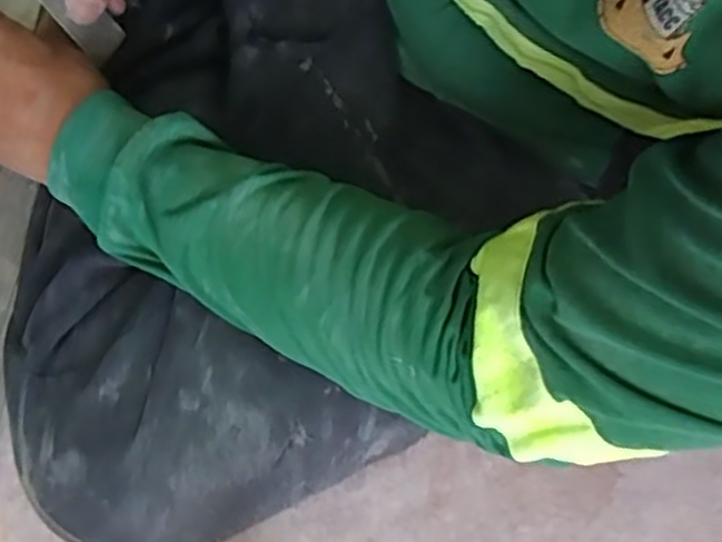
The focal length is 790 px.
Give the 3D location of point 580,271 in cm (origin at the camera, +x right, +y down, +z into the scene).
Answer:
(7.3, 0.1, 29.9)

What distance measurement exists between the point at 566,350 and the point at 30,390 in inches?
10.54

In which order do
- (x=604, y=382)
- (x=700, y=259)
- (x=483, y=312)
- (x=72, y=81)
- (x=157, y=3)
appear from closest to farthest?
(x=700, y=259) → (x=604, y=382) → (x=483, y=312) → (x=72, y=81) → (x=157, y=3)

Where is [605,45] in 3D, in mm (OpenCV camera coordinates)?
(79, -76, 300)

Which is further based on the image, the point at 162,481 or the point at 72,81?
the point at 72,81

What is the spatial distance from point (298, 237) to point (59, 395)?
0.152m

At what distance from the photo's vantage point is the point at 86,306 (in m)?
0.414

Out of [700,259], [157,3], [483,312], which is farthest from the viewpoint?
[157,3]

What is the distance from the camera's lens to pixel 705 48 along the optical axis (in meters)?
0.252

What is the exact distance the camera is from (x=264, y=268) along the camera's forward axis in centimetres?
39.1

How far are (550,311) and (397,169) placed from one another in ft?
0.602

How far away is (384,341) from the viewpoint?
36.9 cm

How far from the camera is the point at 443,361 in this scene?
0.357 meters

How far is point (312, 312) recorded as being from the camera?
38.3cm

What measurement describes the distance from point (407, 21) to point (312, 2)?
0.201 feet

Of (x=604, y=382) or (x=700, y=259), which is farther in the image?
(x=604, y=382)

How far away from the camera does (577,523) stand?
551mm

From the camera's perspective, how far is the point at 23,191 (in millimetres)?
518

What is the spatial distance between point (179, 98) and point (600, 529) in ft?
1.294

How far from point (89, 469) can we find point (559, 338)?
22.6cm

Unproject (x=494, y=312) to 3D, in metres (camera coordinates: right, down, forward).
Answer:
(0.050, 0.017, 0.331)

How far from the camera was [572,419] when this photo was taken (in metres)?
0.322

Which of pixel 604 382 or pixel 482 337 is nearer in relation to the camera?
pixel 604 382
